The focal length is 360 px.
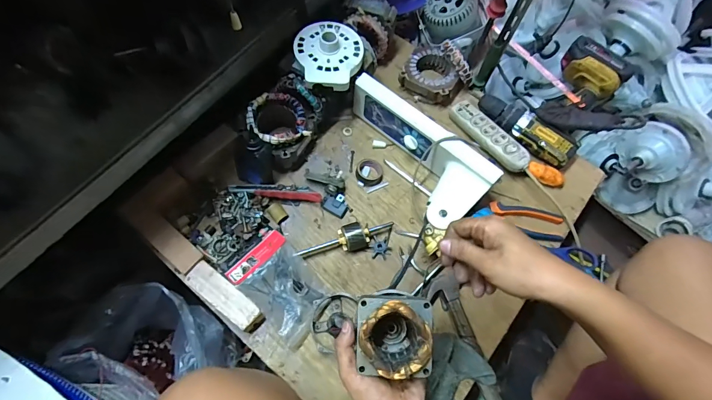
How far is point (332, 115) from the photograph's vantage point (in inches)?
28.12

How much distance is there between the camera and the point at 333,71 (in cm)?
59.4

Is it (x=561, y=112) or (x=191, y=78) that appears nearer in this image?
(x=191, y=78)

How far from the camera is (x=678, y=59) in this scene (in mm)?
714

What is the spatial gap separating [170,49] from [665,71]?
0.901m

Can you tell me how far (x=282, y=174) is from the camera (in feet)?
2.134

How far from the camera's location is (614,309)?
11.32 inches

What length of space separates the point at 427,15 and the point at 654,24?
41.1 cm

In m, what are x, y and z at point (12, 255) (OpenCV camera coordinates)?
(-0.464, 0.075, 0.493)

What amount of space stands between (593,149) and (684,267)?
14.79 inches

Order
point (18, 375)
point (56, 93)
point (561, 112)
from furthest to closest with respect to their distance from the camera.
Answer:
point (561, 112) > point (56, 93) > point (18, 375)

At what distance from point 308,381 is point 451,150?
41.1cm

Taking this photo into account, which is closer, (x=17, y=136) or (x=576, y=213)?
(x=17, y=136)

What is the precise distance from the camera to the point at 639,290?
1.607 ft

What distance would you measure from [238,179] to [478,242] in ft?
1.473

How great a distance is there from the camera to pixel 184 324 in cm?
54.6

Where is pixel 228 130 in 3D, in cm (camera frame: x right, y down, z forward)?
(-22.7, -12.4, 64.8)

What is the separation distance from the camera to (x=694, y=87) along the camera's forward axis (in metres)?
0.677

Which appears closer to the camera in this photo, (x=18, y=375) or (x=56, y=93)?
(x=18, y=375)

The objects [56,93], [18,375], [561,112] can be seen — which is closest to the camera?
[18,375]

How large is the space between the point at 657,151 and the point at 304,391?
77.3 cm

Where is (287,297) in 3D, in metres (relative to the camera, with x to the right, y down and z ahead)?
(-0.104, 0.149, 0.554)

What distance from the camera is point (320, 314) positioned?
22.06 inches
